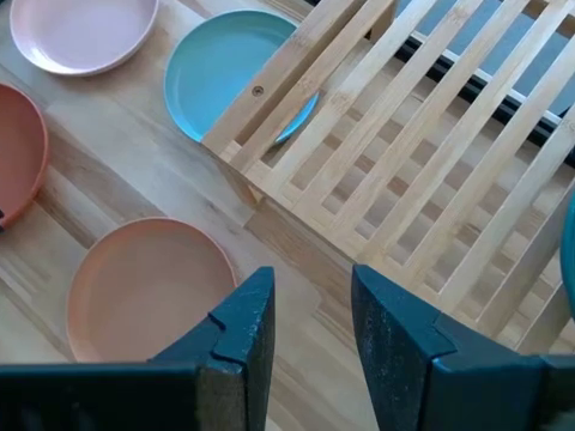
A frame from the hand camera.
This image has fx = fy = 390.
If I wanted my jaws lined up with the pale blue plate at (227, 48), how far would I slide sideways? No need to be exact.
left by 3 inches
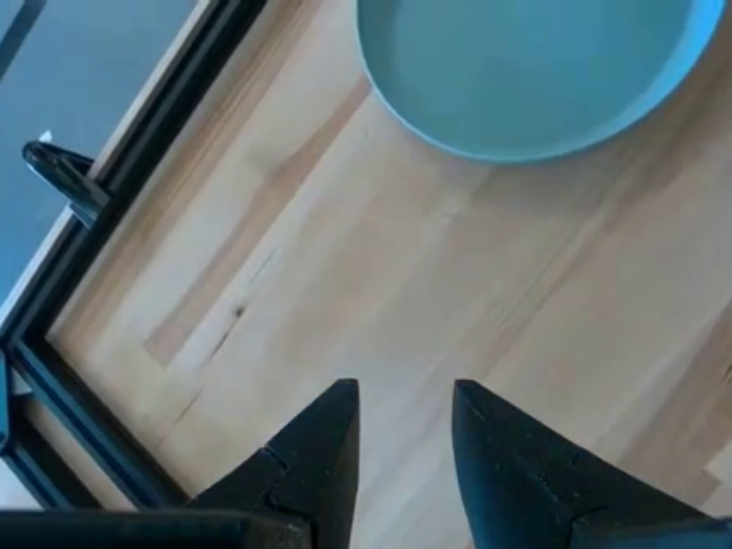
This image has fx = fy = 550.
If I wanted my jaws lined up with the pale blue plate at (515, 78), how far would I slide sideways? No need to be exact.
right by 3 inches
